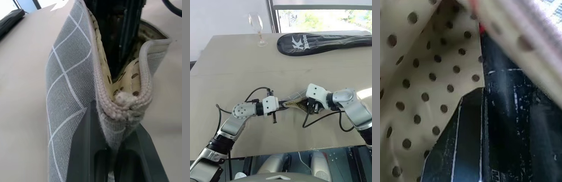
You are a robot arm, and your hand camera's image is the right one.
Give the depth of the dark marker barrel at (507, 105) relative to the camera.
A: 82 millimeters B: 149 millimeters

A

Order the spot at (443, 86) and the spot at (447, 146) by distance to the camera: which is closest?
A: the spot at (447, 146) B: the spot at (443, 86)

A

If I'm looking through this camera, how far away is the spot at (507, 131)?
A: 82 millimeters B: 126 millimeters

A

